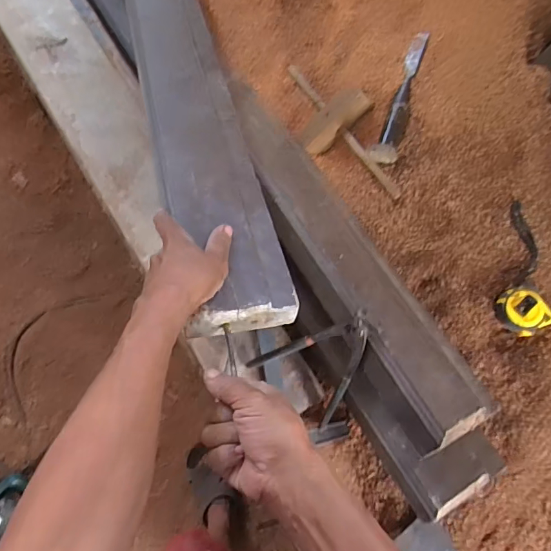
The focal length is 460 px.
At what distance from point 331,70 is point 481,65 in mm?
248

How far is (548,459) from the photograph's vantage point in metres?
0.664

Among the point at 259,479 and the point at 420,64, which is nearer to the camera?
the point at 259,479

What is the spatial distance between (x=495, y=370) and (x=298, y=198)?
38.7cm

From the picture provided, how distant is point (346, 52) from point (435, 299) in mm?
460

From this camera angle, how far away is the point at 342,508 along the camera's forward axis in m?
0.368

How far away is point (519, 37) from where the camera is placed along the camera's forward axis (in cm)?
76.8

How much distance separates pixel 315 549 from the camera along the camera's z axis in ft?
1.204

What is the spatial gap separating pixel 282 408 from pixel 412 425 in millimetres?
235

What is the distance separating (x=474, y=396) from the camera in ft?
1.901

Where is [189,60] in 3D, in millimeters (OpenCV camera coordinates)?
(-134, -333, 711)

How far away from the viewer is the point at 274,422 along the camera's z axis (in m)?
0.387

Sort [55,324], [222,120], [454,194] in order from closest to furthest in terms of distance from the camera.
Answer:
[222,120] < [454,194] < [55,324]

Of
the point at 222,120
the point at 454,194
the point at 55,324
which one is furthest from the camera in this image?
the point at 55,324

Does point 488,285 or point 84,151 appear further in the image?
point 84,151

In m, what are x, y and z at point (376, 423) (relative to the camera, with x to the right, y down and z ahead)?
(0.135, 0.198, 0.611)

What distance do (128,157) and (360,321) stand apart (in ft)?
1.583

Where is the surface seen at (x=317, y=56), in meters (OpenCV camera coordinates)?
(0.075, -0.397, 0.830)

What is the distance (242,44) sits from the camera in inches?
35.03

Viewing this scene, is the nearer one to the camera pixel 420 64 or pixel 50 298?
pixel 420 64

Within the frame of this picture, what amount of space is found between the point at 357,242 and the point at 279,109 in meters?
0.322

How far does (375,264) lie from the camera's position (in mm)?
658

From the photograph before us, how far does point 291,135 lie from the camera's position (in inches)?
32.30
